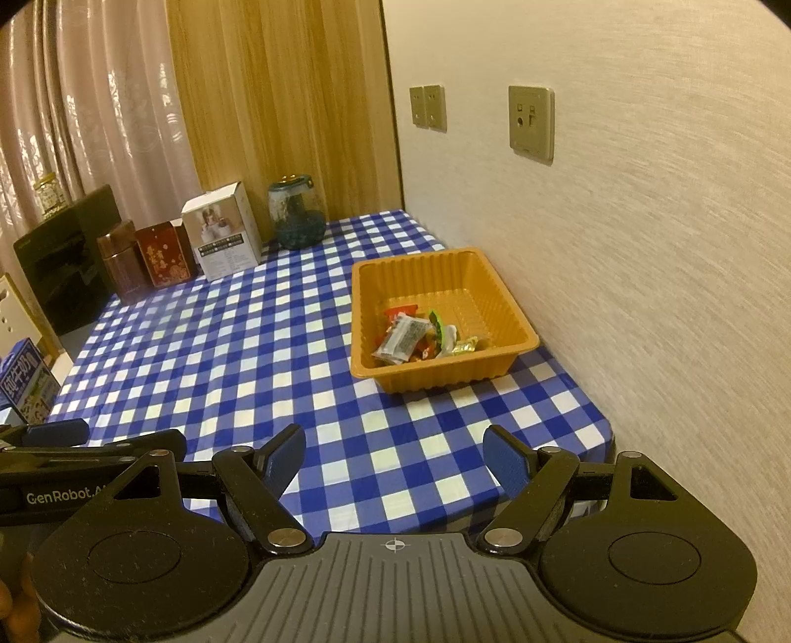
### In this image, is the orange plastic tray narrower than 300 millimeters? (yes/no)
Yes

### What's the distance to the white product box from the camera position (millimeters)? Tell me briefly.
The white product box lies at roughly 709 millimeters from the camera.

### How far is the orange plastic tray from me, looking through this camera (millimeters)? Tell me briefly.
The orange plastic tray is at a depth of 616 millimeters.

